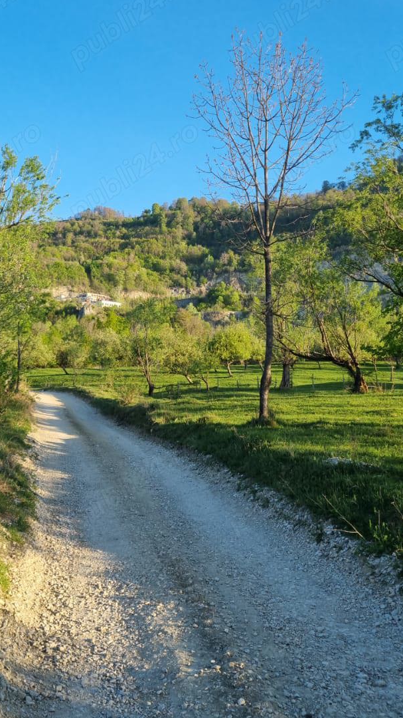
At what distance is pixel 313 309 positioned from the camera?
3823 centimetres

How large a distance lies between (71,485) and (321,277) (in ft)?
83.2

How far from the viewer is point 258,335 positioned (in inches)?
2685

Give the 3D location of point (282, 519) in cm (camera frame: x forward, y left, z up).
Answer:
(1258, -205, -408)

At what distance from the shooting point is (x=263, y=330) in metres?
62.8

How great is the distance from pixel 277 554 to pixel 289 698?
4553 mm

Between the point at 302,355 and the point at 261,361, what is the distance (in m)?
36.8

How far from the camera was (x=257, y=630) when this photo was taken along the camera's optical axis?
7.84 m

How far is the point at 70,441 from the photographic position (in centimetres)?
2694

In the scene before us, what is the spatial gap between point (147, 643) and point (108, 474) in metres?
12.0

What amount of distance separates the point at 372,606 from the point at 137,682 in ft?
13.7

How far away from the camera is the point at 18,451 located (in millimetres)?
19956

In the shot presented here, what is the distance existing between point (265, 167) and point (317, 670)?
800 inches

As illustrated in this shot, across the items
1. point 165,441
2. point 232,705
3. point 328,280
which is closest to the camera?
point 232,705

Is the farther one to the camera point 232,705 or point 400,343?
point 400,343

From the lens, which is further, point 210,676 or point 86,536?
point 86,536

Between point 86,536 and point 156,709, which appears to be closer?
point 156,709

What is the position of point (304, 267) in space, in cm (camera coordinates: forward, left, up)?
(3621, -781, 711)

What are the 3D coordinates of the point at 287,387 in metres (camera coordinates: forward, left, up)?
(52.66, -9.26, -2.92)

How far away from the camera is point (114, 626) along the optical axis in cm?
809

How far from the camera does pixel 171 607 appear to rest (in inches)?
338

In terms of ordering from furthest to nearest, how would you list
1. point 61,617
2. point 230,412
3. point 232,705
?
1. point 230,412
2. point 61,617
3. point 232,705

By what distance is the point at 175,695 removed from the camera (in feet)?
21.0
